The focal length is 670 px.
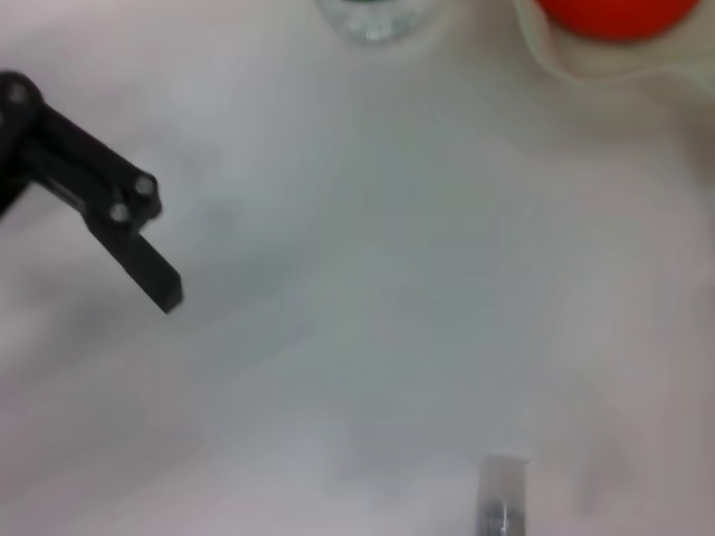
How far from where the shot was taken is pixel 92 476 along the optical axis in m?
0.255

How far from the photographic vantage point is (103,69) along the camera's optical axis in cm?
33.7

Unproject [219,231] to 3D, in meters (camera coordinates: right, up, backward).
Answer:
(-0.063, 0.017, -0.293)

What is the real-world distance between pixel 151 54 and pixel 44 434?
0.616ft

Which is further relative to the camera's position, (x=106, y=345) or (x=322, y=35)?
(x=322, y=35)

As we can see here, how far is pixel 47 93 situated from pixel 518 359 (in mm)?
257

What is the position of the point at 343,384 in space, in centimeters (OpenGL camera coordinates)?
(-0.8, -4.4, -26.0)

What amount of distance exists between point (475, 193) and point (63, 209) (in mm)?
183

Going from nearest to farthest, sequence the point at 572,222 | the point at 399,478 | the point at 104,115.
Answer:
the point at 399,478 < the point at 572,222 < the point at 104,115

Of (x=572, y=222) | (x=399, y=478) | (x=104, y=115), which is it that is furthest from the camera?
(x=104, y=115)

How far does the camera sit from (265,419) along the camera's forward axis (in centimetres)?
25.7

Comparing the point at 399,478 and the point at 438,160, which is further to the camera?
the point at 438,160

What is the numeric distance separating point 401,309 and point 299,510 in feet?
0.276

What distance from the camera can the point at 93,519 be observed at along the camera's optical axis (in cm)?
24.8

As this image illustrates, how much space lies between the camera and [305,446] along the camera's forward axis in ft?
0.826

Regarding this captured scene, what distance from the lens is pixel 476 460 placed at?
0.244 meters

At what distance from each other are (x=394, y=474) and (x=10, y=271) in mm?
186

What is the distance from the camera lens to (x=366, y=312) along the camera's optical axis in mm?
271

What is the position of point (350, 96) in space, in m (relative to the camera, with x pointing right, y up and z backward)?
(-0.007, 0.081, -0.316)

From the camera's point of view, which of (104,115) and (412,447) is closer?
(412,447)

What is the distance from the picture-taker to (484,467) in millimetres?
243

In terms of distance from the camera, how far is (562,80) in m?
0.308
